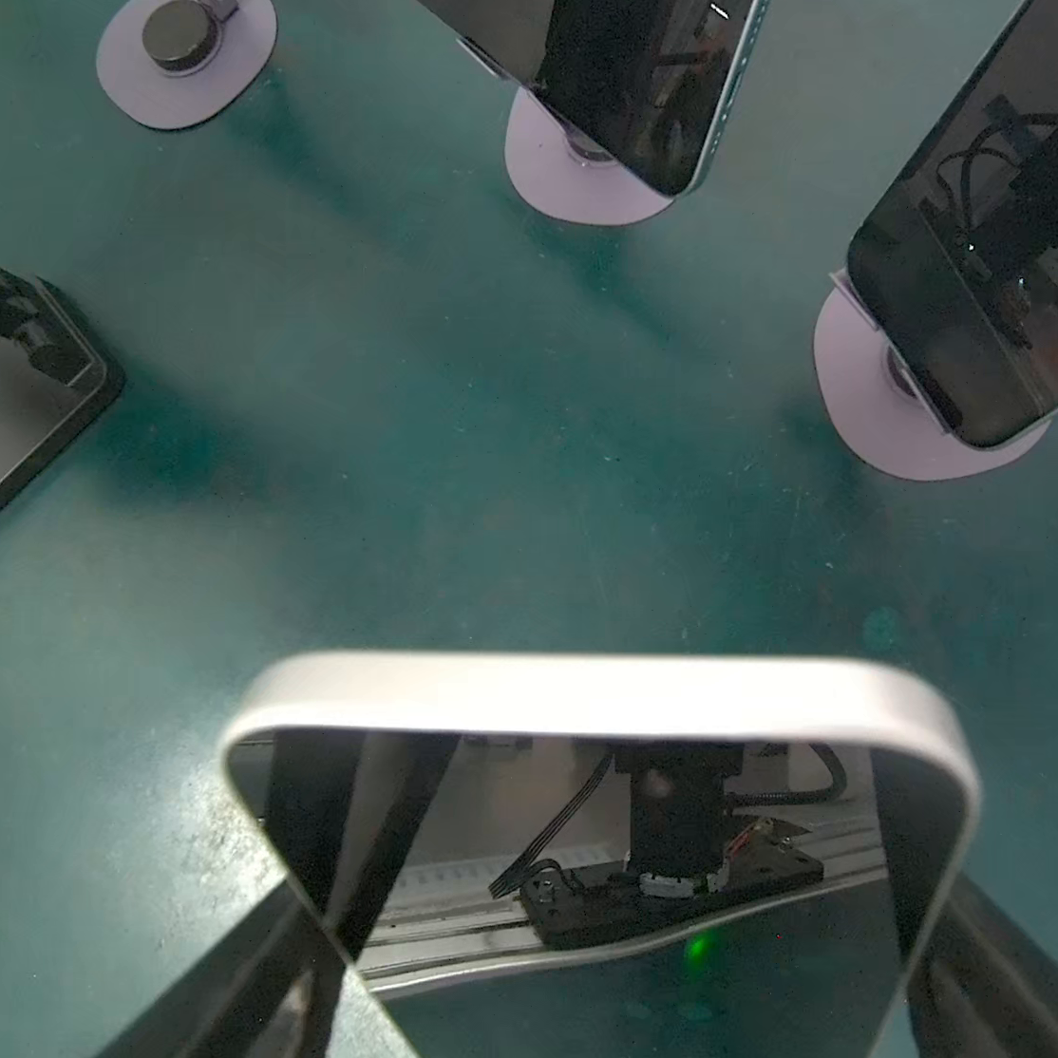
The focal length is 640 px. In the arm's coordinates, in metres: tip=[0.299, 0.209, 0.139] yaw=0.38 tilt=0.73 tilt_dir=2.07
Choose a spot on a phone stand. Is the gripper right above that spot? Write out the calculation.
Phone stand: at (890, 428)
Going straight down, the gripper lands at: (656, 776)
Offset right in the image ≈ 0.085 m
Offset up in the image ≈ 0.111 m
Image right, in the arm's axes = (cos(yaw), sin(yaw)) = (cos(0.38), sin(0.38)) = (0.929, 0.371)
Image up, in the arm's axes = (-sin(yaw), cos(yaw)) = (-0.371, 0.929)
Move = offset right × image right + offset up × image up = 0.085 × (0.929, 0.371) + 0.111 × (-0.371, 0.929) = (0.038, 0.135) m
Target = tip + move = (0.299, 0.209) + (0.038, 0.135) = (0.337, 0.344) m
Distance to move = √(0.038² + 0.135²) = 0.140 m
Lined up (within 0.02 m)? 0.140 ≥ 0.02, so no
